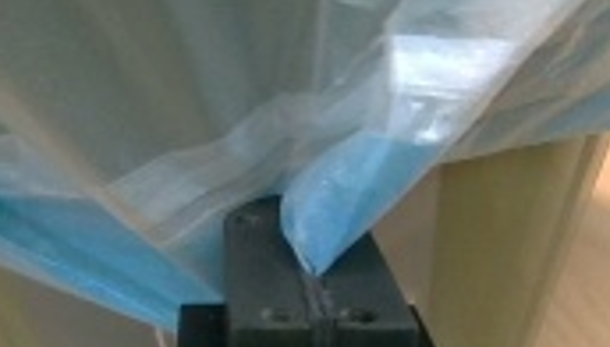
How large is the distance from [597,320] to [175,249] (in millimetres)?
176

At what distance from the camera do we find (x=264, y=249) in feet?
0.317

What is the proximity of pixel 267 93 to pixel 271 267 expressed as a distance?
2.8cm

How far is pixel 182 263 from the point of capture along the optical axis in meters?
0.110

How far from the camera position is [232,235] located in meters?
0.103

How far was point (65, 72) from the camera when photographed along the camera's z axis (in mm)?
105

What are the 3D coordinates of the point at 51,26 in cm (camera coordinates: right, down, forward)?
(-3.4, -2.0, 10.2)

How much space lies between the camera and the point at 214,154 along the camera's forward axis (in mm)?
113

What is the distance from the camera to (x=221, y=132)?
0.368 feet

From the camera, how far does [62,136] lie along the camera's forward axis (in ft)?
0.357

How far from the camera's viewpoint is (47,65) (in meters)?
0.104

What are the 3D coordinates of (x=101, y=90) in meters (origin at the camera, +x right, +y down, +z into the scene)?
(-0.029, -0.012, 0.107)

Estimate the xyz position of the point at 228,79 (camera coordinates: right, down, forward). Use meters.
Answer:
(-0.011, -0.013, 0.109)

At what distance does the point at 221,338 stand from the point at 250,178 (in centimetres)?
3.1

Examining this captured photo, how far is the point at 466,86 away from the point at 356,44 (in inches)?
0.60

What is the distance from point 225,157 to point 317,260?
26mm

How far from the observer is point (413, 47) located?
0.322ft
